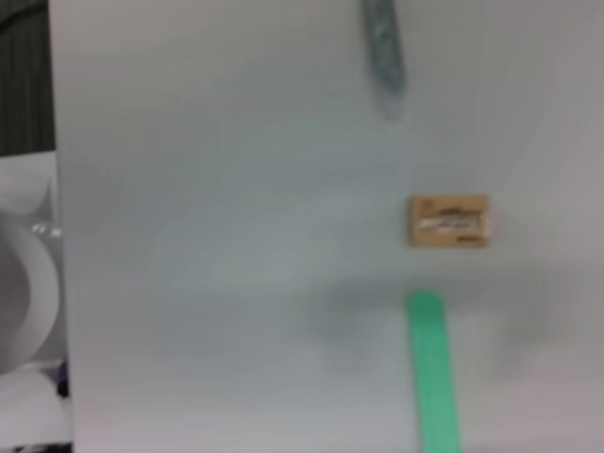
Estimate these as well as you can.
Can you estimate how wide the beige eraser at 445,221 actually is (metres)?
0.023 metres

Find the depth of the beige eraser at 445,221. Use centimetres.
24.5 centimetres

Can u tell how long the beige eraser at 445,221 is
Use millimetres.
33 millimetres

